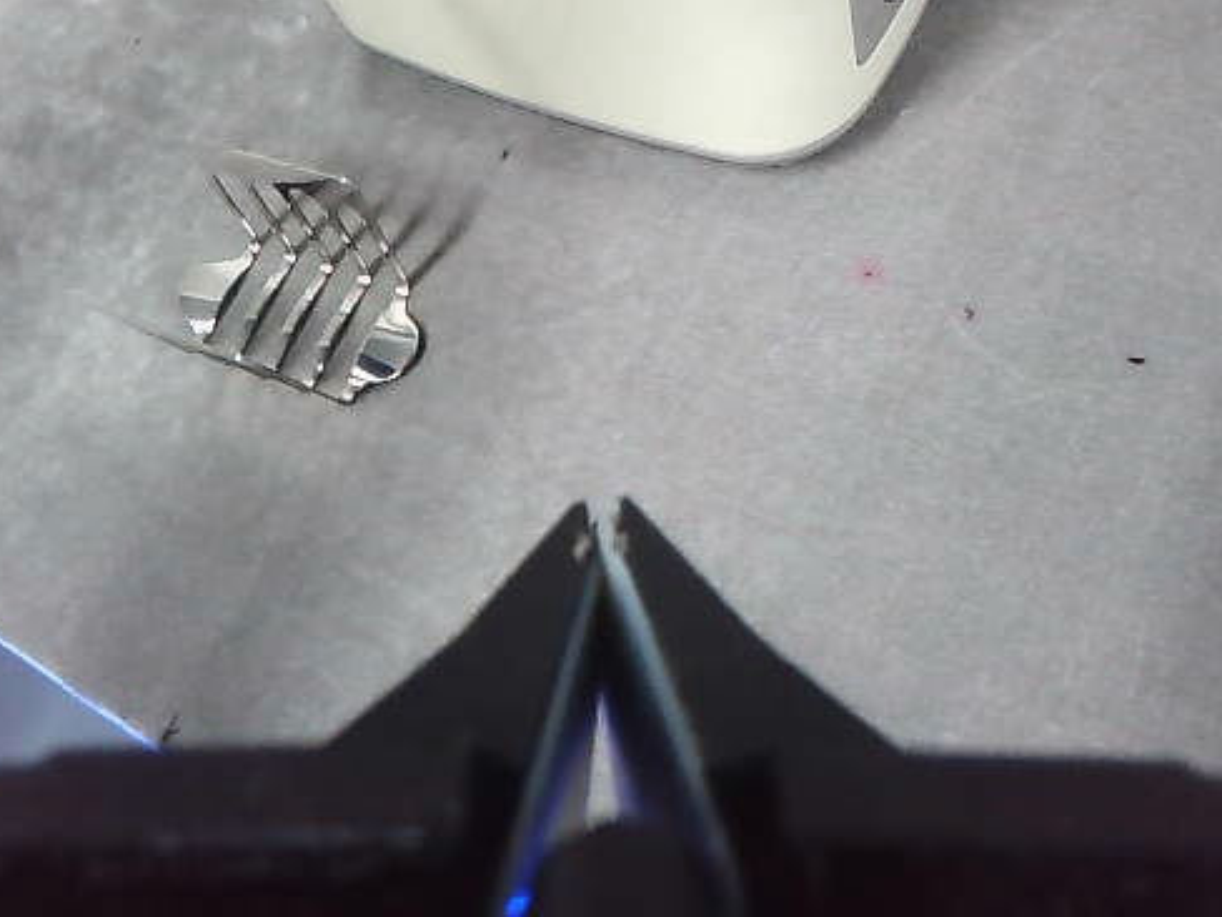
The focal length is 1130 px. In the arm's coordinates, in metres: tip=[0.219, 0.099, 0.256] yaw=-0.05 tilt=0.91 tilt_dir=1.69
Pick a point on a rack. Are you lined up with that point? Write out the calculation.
Rack: at (304, 279)
Spot straight below the gripper: (773, 829)
Gap right in the picture ≈ -0.178 m
Gap up in the picture ≈ 0.206 m
Picture right, in the arm's axes = (cos(yaw), sin(yaw)) = (cos(-0.05), sin(-0.05)) = (0.999, -0.050)
Picture up, in the arm's axes = (-sin(yaw), cos(yaw)) = (0.050, 0.999)
Move = gap right · picture right + gap up · picture up = -0.178 · (0.999, -0.050) + 0.206 · (0.050, 0.999) = (-0.168, 0.215) m
Target = tip + move = (0.219, 0.099) + (-0.168, 0.215) = (0.051, 0.314) m
Distance to move = √((-0.168)² + 0.215²) = 0.273 m
Lined up (within 0.02 m)? 0.273 ≥ 0.02, so no
